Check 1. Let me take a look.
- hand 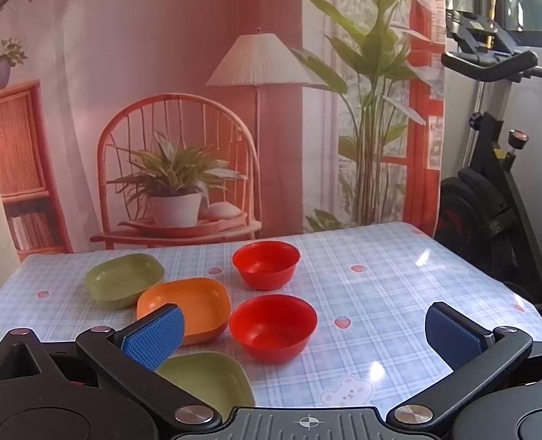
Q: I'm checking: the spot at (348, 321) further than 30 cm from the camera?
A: Yep
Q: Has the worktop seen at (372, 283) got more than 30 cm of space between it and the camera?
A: Yep
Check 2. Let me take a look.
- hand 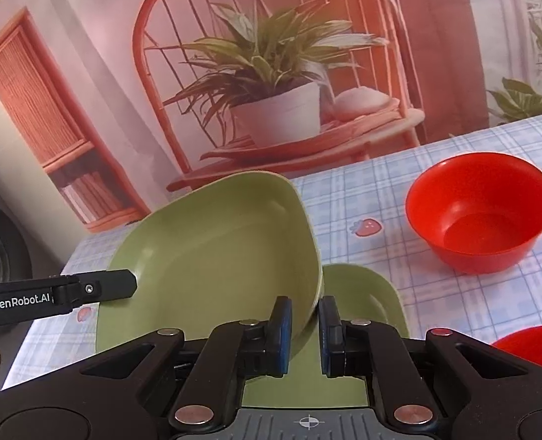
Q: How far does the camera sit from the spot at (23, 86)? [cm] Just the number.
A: 57.4
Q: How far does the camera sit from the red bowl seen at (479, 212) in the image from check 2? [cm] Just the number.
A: 29.6
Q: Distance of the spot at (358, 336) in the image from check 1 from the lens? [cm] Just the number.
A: 52.0
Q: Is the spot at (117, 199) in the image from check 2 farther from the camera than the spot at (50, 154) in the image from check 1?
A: Nope
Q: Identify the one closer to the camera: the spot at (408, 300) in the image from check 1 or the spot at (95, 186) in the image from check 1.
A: spot at (408, 300) in the image from check 1
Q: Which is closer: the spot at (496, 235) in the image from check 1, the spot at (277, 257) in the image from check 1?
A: spot at (277, 257) in the image from check 1
